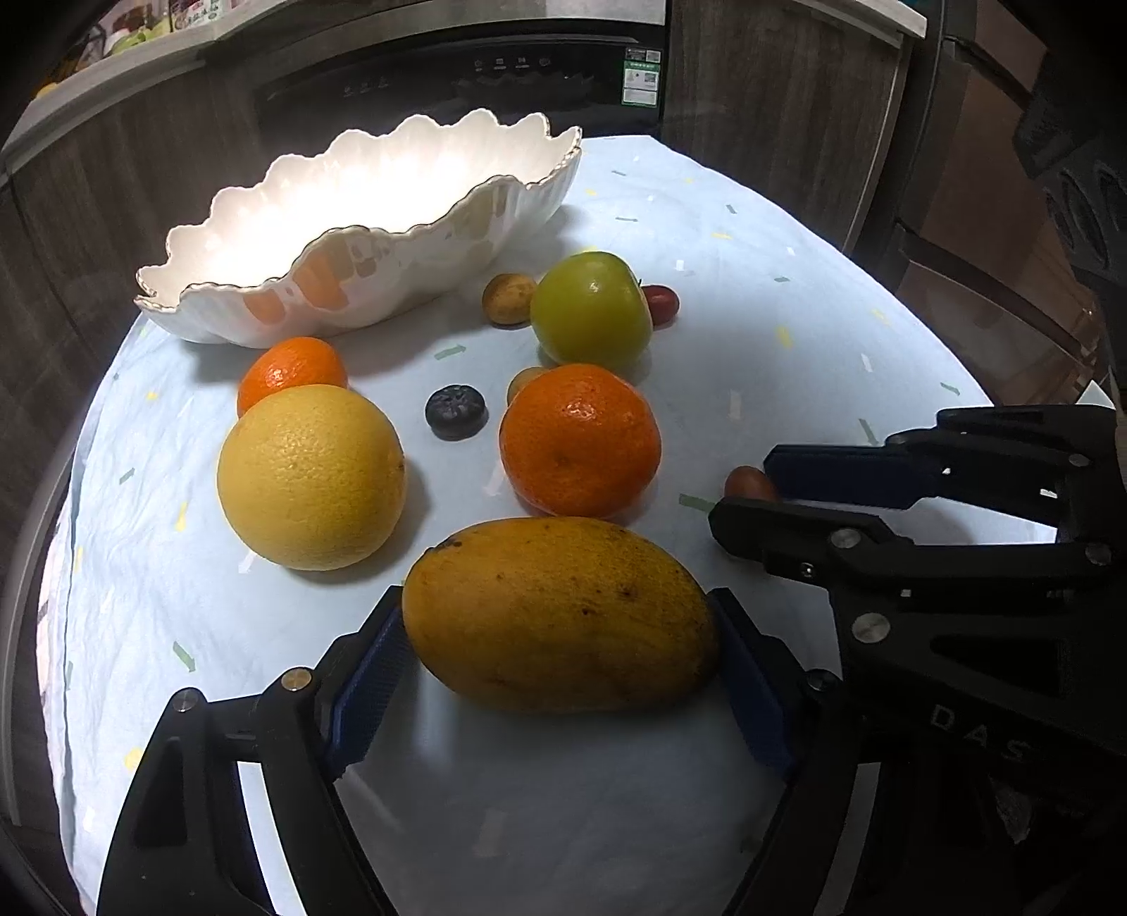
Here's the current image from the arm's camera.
> For a 0.01 m opening, is the dark berry narrow enough? Write 1 for yes and 0 for no.
0
> What distance separates the white scalloped bowl from the camera? I need it in meters.
0.149 m
> how far away is the dark berry from the camera in this shot
I need it in meters.
0.147 m
> When you look at this picture and think about how far things are from the camera, which would you say is nearer, the green apple or the light blue cloth?
The green apple
> What's the z-distance of the small brown fruit from the camera? I need it in meters.
0.177 m
> Which is the more faraway one, the date or the yellow citrus?
The date
